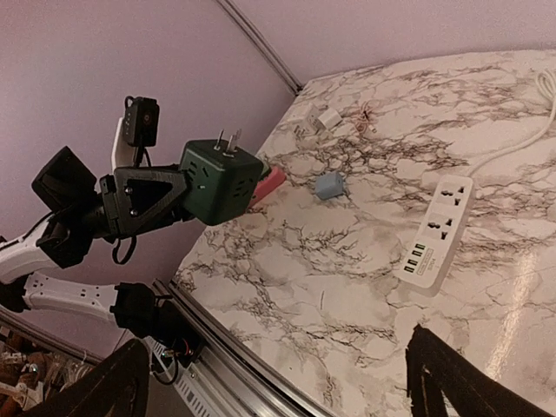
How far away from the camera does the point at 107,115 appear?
24.74 inches

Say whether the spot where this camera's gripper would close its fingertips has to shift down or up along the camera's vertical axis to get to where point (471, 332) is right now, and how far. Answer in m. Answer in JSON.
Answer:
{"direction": "down", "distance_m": 0.084}

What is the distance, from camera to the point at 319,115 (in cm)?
66.9

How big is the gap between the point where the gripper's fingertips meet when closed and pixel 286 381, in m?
0.327

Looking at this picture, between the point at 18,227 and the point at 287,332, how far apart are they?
628mm

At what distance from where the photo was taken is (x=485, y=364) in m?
0.224

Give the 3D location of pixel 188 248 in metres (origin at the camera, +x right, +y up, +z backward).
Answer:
(-0.226, -0.115, -0.790)

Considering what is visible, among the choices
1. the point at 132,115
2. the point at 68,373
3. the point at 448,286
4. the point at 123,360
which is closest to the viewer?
the point at 123,360

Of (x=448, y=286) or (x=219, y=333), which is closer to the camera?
(x=448, y=286)

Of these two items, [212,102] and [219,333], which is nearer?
[219,333]

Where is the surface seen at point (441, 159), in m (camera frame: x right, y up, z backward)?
(0.264, 0.073, -0.411)

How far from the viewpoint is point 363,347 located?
328mm

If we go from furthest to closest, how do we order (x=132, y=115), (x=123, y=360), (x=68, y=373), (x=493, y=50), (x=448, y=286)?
1. (x=68, y=373)
2. (x=493, y=50)
3. (x=448, y=286)
4. (x=132, y=115)
5. (x=123, y=360)

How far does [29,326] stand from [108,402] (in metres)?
0.763

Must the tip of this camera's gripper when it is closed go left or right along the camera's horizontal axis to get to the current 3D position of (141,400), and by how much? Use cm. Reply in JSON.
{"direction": "left", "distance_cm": 4.6}

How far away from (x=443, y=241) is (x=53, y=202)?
463 mm

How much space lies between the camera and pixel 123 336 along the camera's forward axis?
0.682 meters

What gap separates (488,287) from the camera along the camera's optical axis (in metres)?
0.268

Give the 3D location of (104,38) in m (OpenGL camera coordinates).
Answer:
(-0.414, 0.416, -0.586)

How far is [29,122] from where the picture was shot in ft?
1.673

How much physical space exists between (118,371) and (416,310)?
33.4 cm

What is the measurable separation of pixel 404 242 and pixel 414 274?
74 millimetres

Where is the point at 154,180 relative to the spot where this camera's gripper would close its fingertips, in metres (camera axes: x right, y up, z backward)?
(-0.104, 0.075, -0.157)

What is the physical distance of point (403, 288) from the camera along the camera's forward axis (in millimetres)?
342

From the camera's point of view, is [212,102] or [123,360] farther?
[212,102]

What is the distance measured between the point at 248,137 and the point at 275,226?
1.317ft

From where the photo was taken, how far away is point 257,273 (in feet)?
1.724
